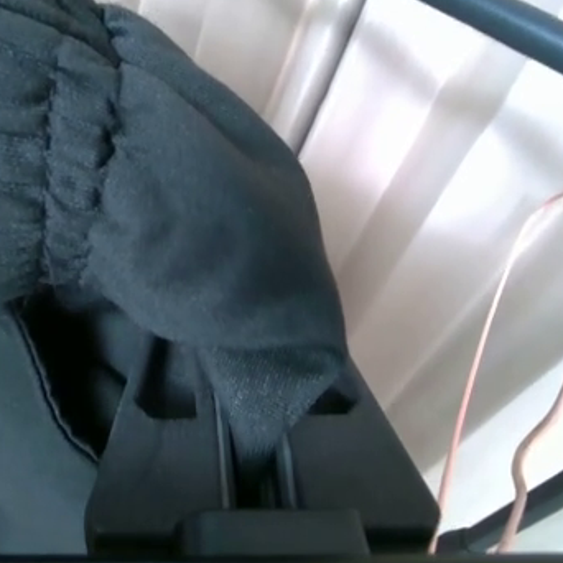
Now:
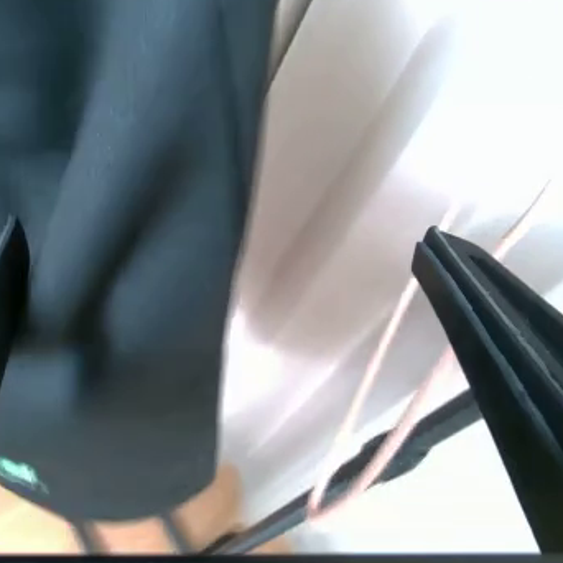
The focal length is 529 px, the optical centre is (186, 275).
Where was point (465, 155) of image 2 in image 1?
[438, 261]
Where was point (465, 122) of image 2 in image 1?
[434, 235]
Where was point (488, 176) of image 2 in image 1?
[461, 277]
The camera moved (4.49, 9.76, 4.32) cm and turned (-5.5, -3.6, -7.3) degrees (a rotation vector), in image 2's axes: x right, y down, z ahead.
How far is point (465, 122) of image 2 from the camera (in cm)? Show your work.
Match in image 1: (434, 235)
Lens distortion: small
With the camera's turn undone = (434, 235) rotated by (5.5, 3.6, 7.3) degrees = (485, 217)
Disparity in y = 217 - 122 = 95 px
Pixels from centre = 217 - 275 = -58 px
Depth = (focal length · move down - pixels from centre · move ahead) / disparity = (529 · 9.76 - (-58) · 4.32) / 95 = (5163.04 - (-250.56)) / 95 = 5413.6 / 95 = 57.0 cm
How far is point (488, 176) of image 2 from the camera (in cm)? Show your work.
Match in image 1: (461, 277)
Lens distortion: small
With the camera's turn undone = (461, 277) rotated by (5.5, 3.6, 7.3) degrees = (506, 264)
Disparity in y = 264 - 176 = 88 px
Pixels from centre = 264 - 275 = -11 px
Depth = (focal length · move down - pixels from centre · move ahead) / disparity = (529 · 9.76 - (-11) · 4.32) / 88 = (5163.04 - (-47.52)) / 88 = 5210.56 / 88 = 59.2 cm
